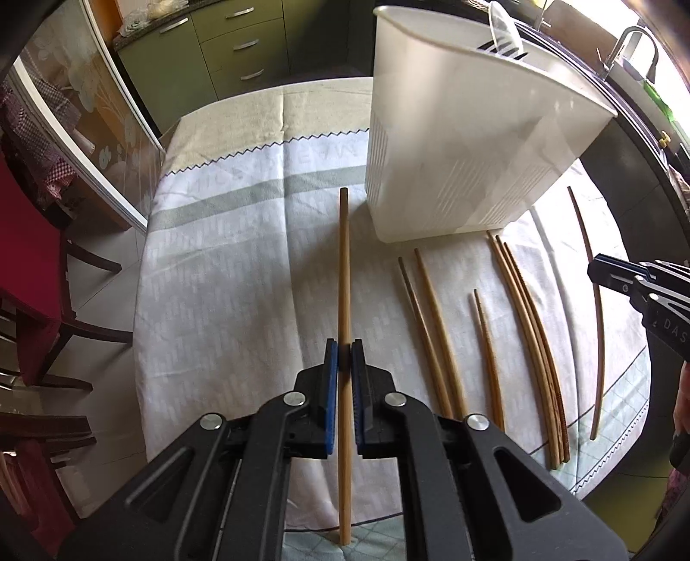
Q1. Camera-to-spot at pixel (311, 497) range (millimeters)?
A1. 145

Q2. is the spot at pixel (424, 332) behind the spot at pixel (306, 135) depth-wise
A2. no

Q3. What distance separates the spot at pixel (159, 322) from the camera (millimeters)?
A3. 182

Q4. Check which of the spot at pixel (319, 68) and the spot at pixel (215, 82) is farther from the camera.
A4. spot at pixel (319, 68)

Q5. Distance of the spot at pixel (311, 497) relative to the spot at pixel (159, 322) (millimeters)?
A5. 183

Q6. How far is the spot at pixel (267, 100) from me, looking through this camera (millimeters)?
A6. 272

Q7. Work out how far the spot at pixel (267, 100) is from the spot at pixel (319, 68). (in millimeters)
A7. 1568

